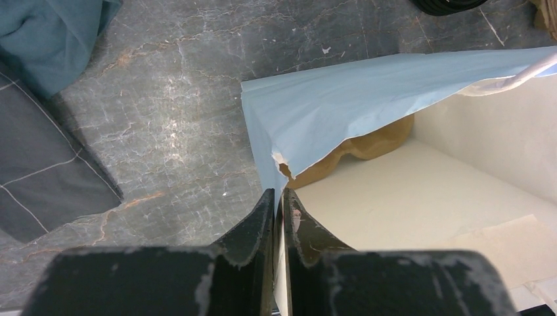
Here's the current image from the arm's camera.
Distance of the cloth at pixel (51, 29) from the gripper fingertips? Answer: about 11.1 in
